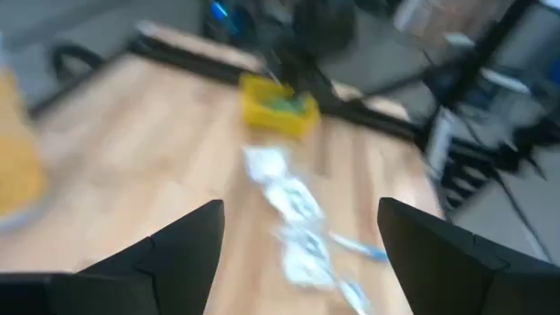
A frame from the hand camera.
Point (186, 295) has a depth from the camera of 7.1 cm.
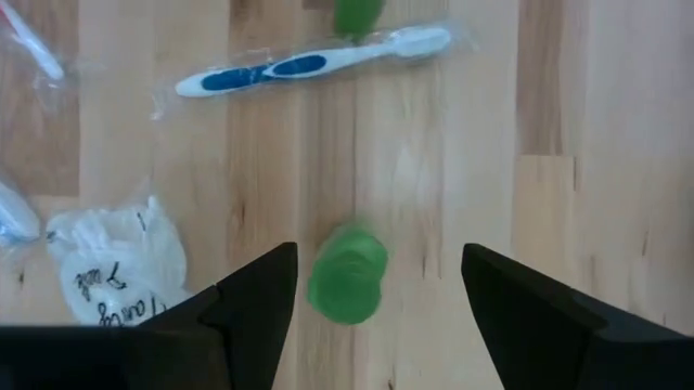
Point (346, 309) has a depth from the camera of 12.3 cm.
